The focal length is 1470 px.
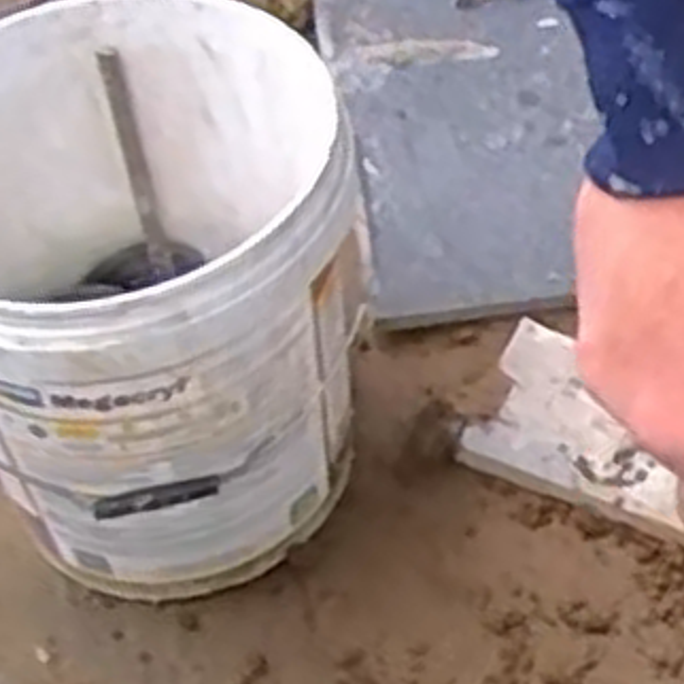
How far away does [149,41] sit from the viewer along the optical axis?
1014mm

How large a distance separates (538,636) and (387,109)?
0.502 m

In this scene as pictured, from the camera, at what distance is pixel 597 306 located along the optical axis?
0.318 meters

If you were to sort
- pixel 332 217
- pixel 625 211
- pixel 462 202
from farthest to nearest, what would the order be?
pixel 462 202, pixel 332 217, pixel 625 211

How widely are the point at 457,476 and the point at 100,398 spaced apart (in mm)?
321

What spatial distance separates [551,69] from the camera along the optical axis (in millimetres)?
1291

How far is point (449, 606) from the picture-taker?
1.032 metres

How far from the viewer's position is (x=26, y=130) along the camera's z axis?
103.4cm

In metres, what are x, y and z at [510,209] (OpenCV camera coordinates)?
(0.137, -0.108, 1.186)

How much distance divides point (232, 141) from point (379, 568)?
315mm

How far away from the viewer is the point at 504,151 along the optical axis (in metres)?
1.246

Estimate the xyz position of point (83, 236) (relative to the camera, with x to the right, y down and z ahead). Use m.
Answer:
(-0.190, -0.078, 1.099)

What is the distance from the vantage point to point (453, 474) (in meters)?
1.084

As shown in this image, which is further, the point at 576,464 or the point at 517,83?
the point at 517,83

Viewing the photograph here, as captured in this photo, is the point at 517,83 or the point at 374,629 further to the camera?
the point at 517,83

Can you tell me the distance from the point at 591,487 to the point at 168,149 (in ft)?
1.280

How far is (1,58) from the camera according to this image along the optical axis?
99.3 cm

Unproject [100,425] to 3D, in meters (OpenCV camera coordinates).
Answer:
(-0.141, 0.048, 0.888)

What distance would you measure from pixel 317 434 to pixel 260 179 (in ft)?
0.582

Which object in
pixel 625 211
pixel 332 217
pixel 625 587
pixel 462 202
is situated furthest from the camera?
pixel 462 202

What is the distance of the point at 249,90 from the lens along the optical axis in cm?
99.9

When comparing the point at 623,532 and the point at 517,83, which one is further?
the point at 517,83
